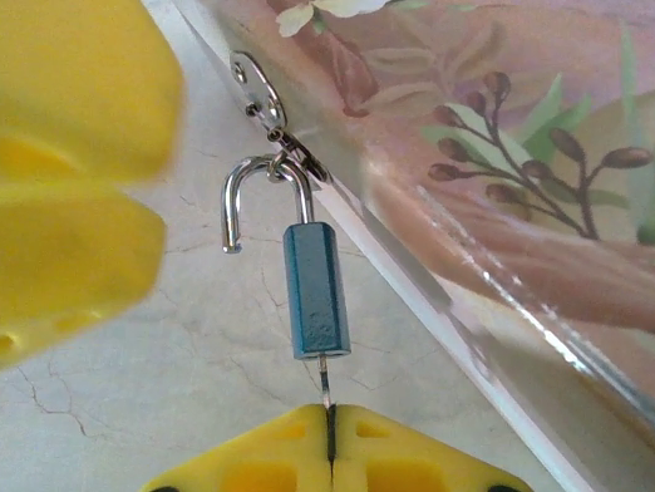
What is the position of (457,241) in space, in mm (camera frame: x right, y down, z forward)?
(16, -1, 61)

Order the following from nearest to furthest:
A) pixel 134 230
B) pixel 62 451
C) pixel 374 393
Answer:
pixel 134 230, pixel 374 393, pixel 62 451

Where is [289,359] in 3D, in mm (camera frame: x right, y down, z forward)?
(-12, 35, 151)

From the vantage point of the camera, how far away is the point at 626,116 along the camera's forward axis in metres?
0.060

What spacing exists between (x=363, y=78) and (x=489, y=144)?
24 millimetres

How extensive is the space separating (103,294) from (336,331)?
0.127 ft

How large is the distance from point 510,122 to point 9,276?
0.074 metres

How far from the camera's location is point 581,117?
0.062 metres

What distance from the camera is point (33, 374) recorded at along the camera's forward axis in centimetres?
17.9

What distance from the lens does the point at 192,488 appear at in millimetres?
64

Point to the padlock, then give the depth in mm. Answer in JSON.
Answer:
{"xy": [315, 290], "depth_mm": 89}

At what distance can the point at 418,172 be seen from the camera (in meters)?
0.066

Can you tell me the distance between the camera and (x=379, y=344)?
14.5 centimetres

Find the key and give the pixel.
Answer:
(326, 384)

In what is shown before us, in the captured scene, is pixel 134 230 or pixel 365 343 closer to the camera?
pixel 134 230

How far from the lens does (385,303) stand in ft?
0.495

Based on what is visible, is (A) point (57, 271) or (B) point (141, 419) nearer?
(A) point (57, 271)

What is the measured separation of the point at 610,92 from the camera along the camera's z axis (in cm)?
6.3

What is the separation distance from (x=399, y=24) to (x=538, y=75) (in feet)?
0.085
